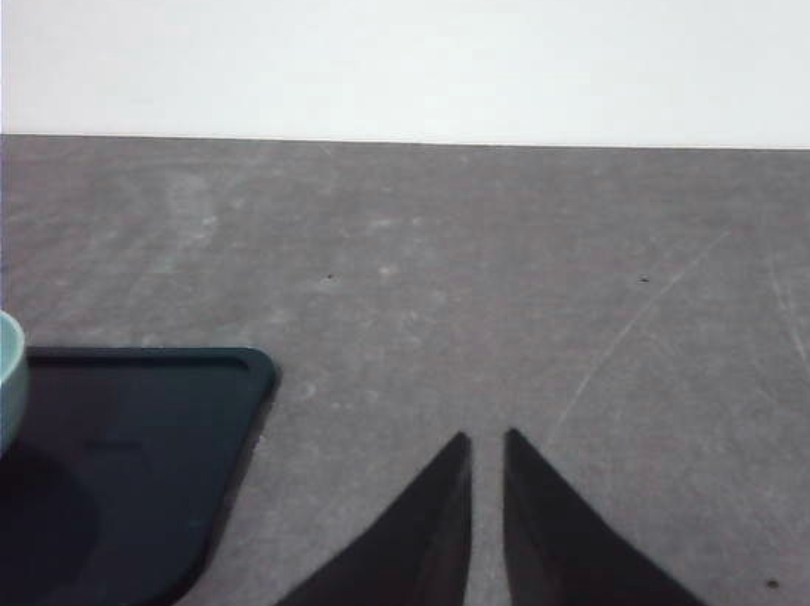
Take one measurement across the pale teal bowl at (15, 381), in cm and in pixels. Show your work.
Actual span ≈ 5.4 cm
Edges: (14, 319), (14, 437)
Span in the image = 437 - 319 = 118 px
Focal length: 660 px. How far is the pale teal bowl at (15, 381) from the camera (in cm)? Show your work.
Distance from the camera = focal length · actual span / span in the image = 660 · 5.4 / 118 = 30.2 cm
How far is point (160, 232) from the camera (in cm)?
52.3
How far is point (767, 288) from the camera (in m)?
0.481
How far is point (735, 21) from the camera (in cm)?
66.3
